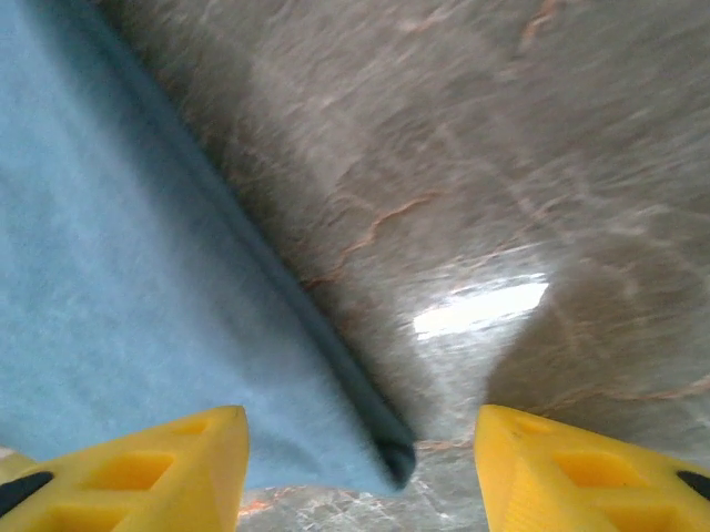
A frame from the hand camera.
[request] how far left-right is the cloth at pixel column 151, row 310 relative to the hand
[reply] Probably 0.056 m left.
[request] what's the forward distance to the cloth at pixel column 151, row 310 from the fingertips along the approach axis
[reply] Looks like 0.030 m.
